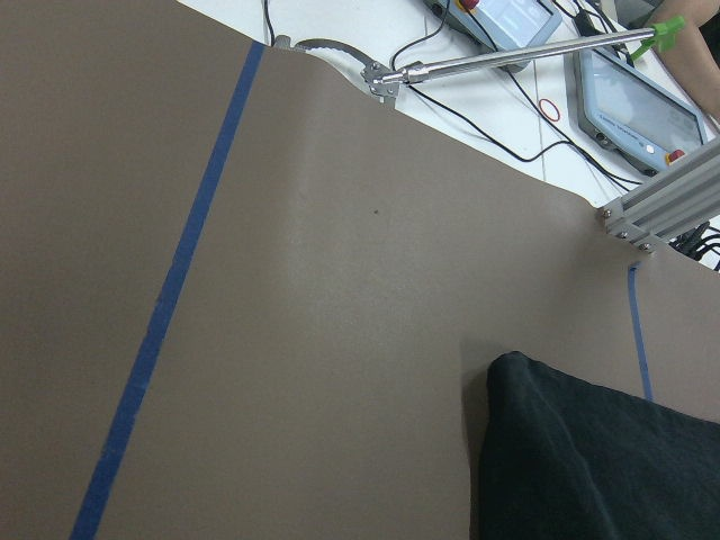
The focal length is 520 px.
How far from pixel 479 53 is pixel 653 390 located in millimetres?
527

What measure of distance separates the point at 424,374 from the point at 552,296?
0.525 ft

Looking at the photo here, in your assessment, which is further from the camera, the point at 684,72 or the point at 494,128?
the point at 684,72

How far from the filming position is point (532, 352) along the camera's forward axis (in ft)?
1.344

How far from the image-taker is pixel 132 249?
0.977ft

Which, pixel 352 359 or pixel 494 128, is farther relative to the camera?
pixel 494 128

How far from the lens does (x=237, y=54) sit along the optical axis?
397mm

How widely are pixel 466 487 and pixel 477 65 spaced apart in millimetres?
537

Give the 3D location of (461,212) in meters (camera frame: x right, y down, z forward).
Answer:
(0.085, -0.051, 0.439)

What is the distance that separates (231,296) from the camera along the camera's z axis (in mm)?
313

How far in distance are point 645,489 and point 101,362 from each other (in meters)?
0.384

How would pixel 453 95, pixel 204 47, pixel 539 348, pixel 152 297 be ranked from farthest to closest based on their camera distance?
pixel 453 95 → pixel 539 348 → pixel 204 47 → pixel 152 297

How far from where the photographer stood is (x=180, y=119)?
1.145 ft

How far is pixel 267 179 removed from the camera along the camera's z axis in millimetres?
361

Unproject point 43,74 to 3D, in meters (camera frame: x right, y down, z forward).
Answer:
(-0.193, -0.121, 0.317)

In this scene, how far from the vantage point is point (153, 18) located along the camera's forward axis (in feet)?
1.228

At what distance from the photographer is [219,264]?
12.54 inches

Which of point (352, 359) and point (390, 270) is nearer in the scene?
point (352, 359)

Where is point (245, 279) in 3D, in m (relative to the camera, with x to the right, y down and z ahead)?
(-0.071, 0.004, 0.322)

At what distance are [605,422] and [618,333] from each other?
0.097 meters

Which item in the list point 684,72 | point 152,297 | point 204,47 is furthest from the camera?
point 684,72

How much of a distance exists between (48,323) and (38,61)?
17.1 centimetres

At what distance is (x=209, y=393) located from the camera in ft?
0.932
